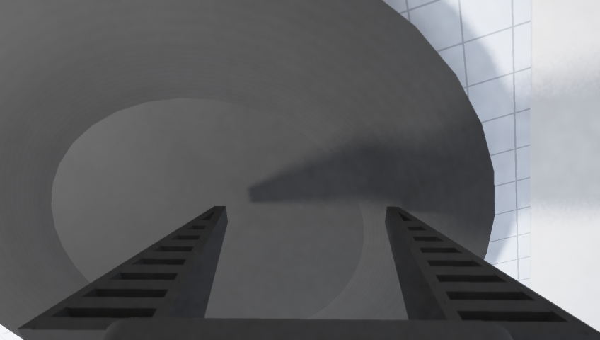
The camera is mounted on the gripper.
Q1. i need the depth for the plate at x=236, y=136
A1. 14.3 cm

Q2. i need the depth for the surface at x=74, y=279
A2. 18.5 cm

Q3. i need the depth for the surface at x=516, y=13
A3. 12.2 cm

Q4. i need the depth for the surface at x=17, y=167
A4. 14.6 cm

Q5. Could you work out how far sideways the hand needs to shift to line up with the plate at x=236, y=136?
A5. left: 2.9 cm

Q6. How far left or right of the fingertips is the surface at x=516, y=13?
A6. right: 7.3 cm

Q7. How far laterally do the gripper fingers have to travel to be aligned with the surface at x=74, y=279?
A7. left: 12.3 cm

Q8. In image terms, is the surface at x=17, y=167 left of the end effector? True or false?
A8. true

